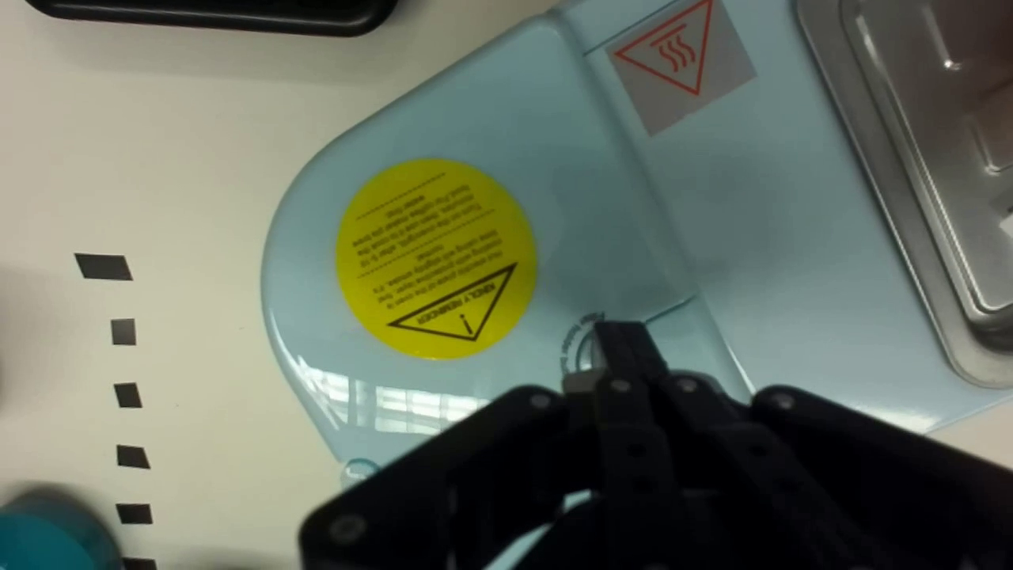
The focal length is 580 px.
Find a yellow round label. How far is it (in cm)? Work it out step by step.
Position in the image: (435, 257)
Opposite edges: (335, 259), (536, 259)
Size in pixels = 536 − 335 = 201 px
True size ≈ 6.4 cm
Depth = focal length × true size ÷ size in pixels = 580 × 6.4 ÷ 201 = 18.5 cm
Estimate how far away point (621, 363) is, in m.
0.140
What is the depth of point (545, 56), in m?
0.167
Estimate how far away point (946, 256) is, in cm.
18.0
